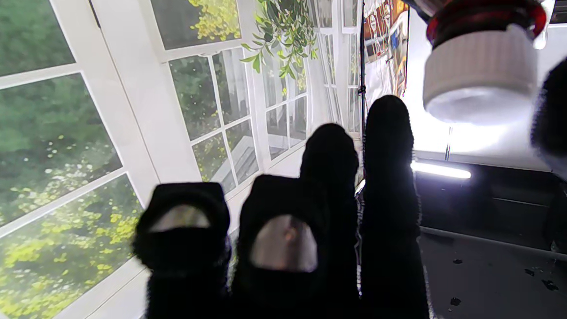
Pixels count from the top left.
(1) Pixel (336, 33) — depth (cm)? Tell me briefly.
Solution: The distance from the camera to pixel (336, 33) is 103.6 centimeters.
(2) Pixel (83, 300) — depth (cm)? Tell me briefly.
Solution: The distance from the camera to pixel (83, 300) is 47.3 centimeters.
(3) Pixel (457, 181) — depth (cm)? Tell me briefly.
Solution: The distance from the camera to pixel (457, 181) is 323.1 centimeters.
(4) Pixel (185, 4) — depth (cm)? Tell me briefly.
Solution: The distance from the camera to pixel (185, 4) is 48.2 centimeters.
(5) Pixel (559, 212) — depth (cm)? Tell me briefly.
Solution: The distance from the camera to pixel (559, 212) is 246.6 centimeters.
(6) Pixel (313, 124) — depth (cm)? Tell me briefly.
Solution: The distance from the camera to pixel (313, 124) is 104.9 centimeters.
